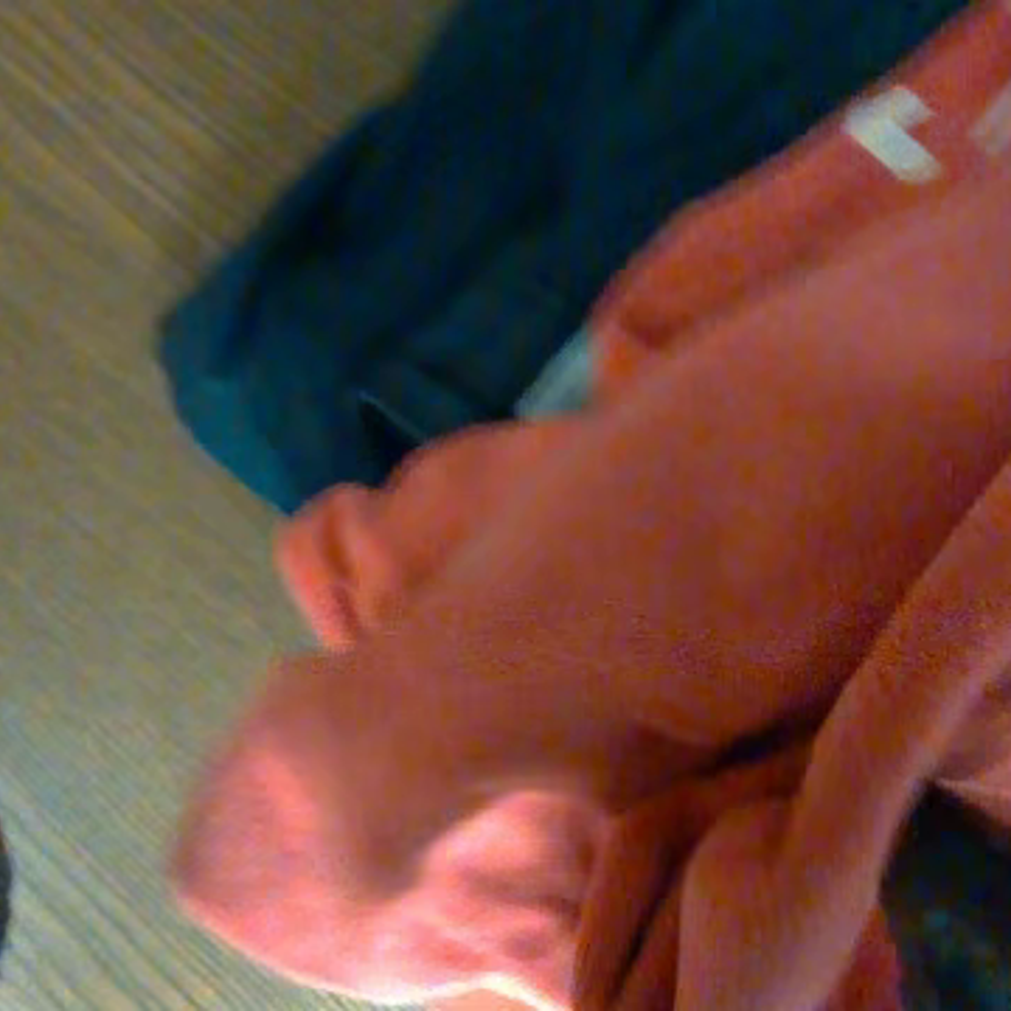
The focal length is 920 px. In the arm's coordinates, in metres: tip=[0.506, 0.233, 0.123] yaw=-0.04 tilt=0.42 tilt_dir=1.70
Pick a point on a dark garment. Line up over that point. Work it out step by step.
Dark garment: pixel (363, 338)
Where the gripper would land: (482, 622)
Gap right in the picture ~ -0.026 m
Gap up in the picture ~ 0.065 m
Picture right, in the arm's axes = (cos(yaw), sin(yaw)) = (cos(-0.04), sin(-0.04)) = (0.999, -0.040)
Picture up, in the arm's axes = (-sin(yaw), cos(yaw)) = (0.040, 0.999)
Move = gap right * picture right + gap up * picture up = -0.026 * (0.999, -0.040) + 0.065 * (0.040, 0.999) = (-0.023, 0.066) m
New position = tip + move = (0.506, 0.233) + (-0.023, 0.066) = (0.483, 0.299) m
Length of the move = sqrt((-0.023)**2 + 0.066**2) = 0.070 m
Lined up to begin with (within 0.02 m)? 0.070 >= 0.02, so no
